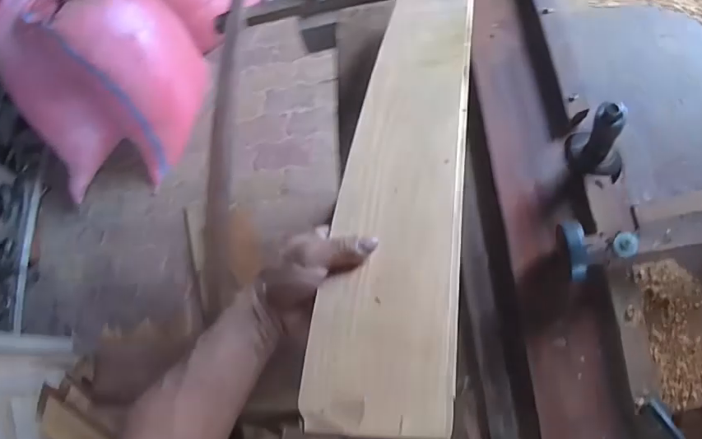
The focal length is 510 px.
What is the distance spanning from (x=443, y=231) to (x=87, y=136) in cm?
178.7

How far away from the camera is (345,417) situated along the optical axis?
1.230ft

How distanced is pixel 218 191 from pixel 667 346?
0.698 meters

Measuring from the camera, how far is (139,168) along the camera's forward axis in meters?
1.807

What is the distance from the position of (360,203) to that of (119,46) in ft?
4.765

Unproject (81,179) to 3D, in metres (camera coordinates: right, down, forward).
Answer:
(-1.112, -0.164, 1.848)

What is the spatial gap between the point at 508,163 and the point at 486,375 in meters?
0.288

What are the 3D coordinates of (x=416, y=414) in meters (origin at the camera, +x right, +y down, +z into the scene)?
(0.044, 0.146, 0.361)

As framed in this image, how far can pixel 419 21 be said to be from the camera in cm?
70.7

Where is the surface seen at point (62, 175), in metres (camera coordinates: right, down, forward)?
(-1.229, -0.186, 1.868)

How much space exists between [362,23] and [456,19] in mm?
209

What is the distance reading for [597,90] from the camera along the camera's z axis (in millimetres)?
721

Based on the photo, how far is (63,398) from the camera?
139.5 cm

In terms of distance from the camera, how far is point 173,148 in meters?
1.761

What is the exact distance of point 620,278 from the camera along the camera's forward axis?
55.7 cm

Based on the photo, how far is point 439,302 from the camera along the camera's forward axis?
41.7 centimetres

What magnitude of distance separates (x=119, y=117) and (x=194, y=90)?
12.31 inches

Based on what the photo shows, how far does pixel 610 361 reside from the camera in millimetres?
540
